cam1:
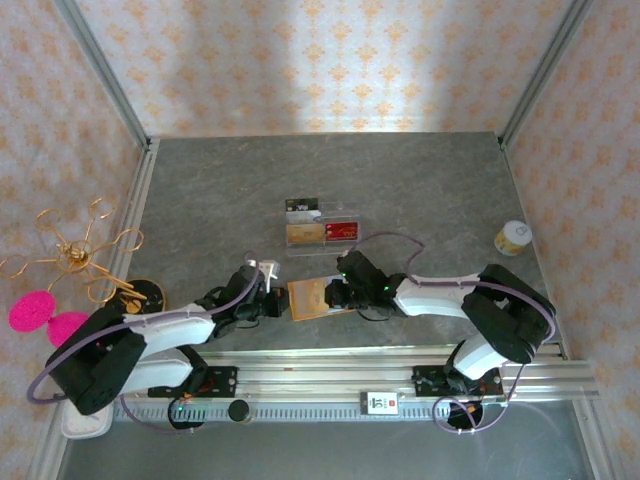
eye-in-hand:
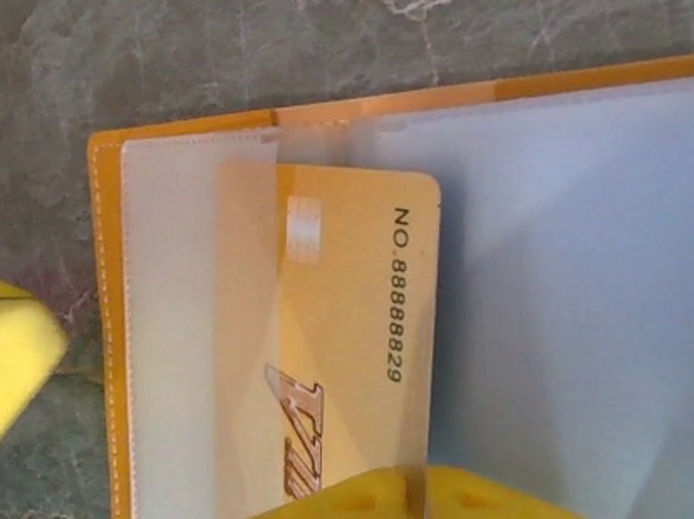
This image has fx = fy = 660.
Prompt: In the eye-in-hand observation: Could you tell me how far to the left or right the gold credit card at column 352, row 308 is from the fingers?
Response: 10 mm left

